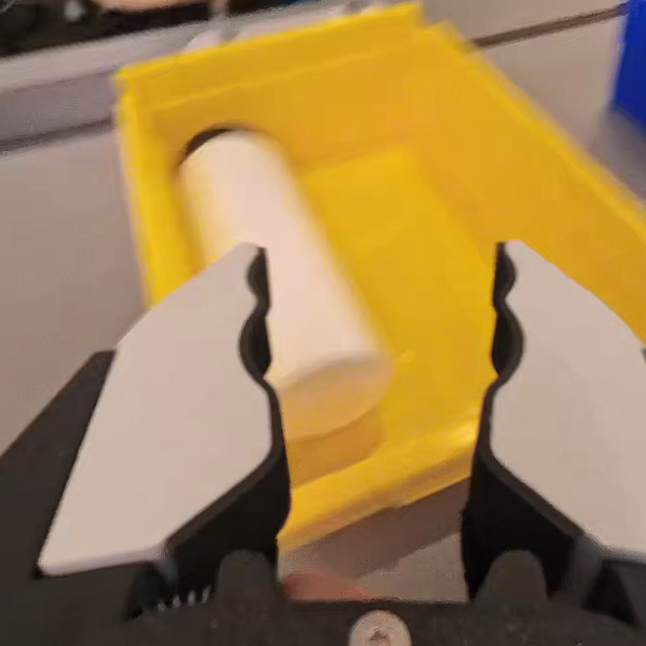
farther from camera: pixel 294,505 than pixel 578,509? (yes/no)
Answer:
yes
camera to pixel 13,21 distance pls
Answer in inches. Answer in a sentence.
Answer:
The depth is 85.6 in.
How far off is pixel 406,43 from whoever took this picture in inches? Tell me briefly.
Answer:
Roughly 14.2 in.
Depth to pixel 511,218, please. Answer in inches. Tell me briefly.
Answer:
11.9 in from the camera.
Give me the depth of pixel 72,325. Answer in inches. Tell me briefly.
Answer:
Roughly 14.1 in.
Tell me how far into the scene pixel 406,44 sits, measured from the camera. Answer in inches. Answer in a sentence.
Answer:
It's about 14.2 in away.
